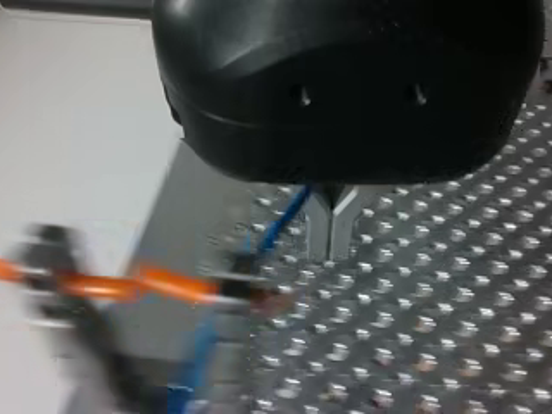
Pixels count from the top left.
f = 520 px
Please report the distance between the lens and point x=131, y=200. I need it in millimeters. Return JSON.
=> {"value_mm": 317}
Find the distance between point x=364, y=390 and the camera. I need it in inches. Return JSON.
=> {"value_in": 9.0}
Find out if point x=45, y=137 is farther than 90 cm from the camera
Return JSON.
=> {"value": false}
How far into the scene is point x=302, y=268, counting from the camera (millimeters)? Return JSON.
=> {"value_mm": 272}
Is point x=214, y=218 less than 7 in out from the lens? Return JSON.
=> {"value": false}
